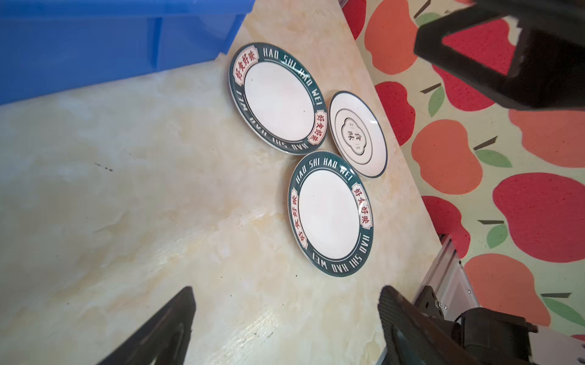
Prompt: Is the emblem plate at (357,133) to the gripper's left or to its right? Reply in plain English.
Response: In this image, the emblem plate at (357,133) sits on the gripper's right.

Prompt: how far in front of the tool tip is the emblem plate at (357,133), along the approach
No need to be exact. Reply in plain English.
Response: Counting only the direction the gripper points, the emblem plate at (357,133) is ahead of the jaw tips by 37cm.

